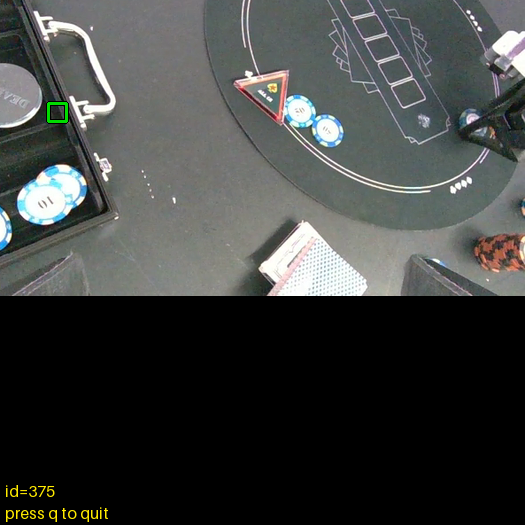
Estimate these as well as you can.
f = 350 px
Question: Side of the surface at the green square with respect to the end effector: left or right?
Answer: left

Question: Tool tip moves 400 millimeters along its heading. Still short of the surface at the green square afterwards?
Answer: no

